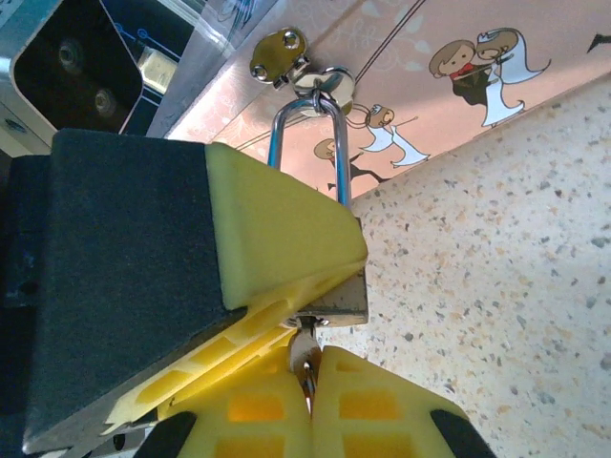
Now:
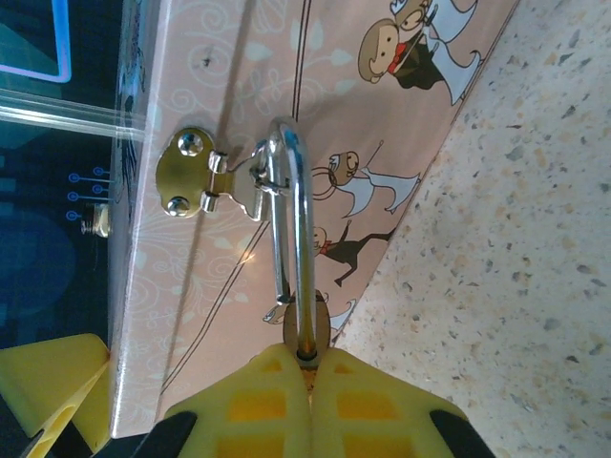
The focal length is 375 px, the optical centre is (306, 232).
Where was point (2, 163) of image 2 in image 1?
out of view
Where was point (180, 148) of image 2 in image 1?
moved
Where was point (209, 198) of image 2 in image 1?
moved
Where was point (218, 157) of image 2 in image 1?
moved
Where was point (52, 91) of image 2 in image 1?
out of view
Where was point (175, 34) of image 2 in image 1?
out of view
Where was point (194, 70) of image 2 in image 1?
out of view
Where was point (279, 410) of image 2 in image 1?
on the gripper
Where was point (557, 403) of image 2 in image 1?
out of view
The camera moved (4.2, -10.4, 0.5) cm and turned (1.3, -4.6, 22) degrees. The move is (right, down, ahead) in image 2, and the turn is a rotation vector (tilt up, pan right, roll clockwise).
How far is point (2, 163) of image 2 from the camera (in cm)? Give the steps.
Match in image 1: out of view, so can't triangulate
Estimated depth ~ 63.9 cm
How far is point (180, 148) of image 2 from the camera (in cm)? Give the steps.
Match in image 1: it moved, so can't triangulate
Estimated depth ~ 8.2 cm
